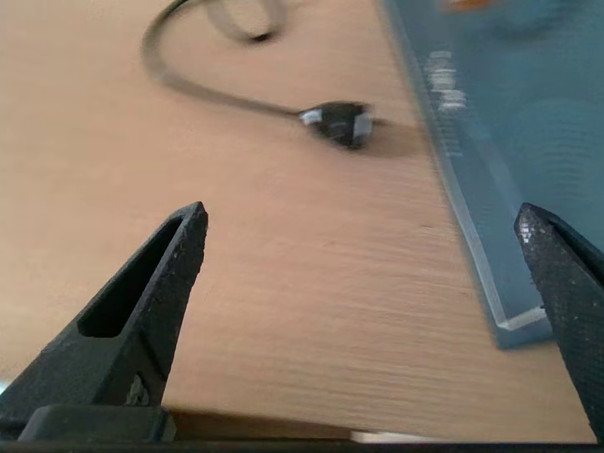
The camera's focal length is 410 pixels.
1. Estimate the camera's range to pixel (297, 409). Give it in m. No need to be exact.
I'd estimate 0.21 meters.
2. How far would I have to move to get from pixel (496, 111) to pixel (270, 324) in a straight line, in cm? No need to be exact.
It comes to 17 centimeters.
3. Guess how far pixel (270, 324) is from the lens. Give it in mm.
Depth: 224 millimeters.
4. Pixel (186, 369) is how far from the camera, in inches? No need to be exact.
I'd estimate 8 inches.
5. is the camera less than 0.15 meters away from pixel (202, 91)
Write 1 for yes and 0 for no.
0
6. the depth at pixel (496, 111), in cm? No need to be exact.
About 21 centimeters.
